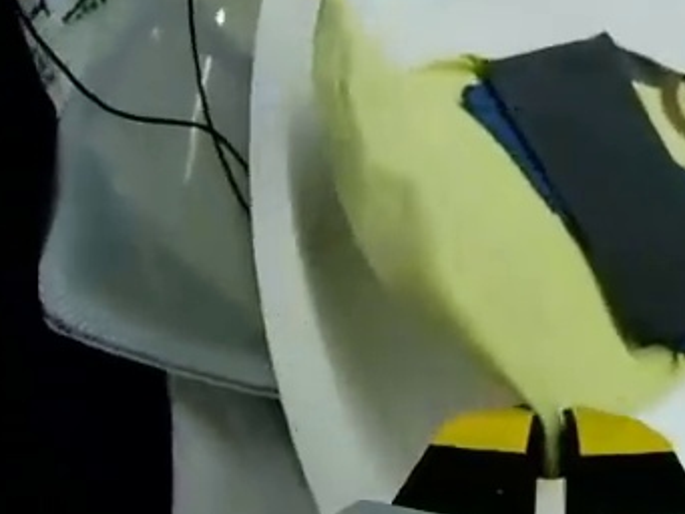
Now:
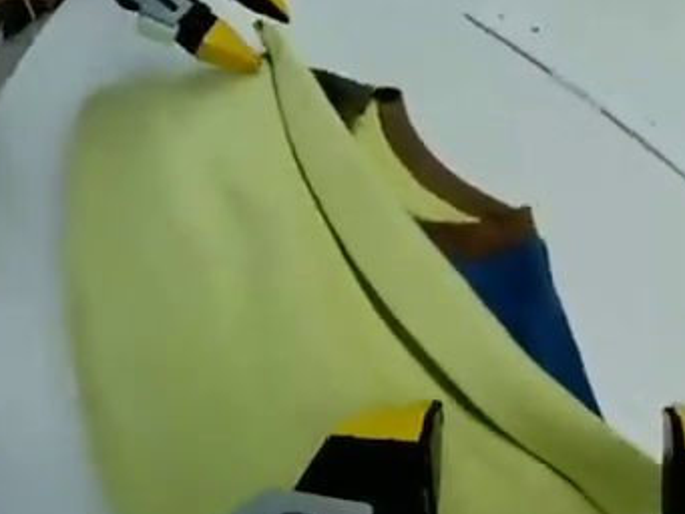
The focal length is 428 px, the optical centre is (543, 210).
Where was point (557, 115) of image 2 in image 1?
out of view
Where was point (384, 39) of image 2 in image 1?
[660, 35]
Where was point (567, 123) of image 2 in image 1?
out of view
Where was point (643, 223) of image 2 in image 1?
out of view
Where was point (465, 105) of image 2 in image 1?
out of view
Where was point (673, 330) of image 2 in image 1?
out of view
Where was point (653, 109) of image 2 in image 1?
out of view
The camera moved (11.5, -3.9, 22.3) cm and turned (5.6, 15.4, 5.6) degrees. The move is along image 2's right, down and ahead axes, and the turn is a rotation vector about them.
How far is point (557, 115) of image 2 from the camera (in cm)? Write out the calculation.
Same point in image 1: out of view, so can't triangulate
Depth: about 27.3 cm
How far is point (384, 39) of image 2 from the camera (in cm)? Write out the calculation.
Same point in image 1: (660, 35)
Lens distortion: too large to triangulate
Depth: about 30.2 cm
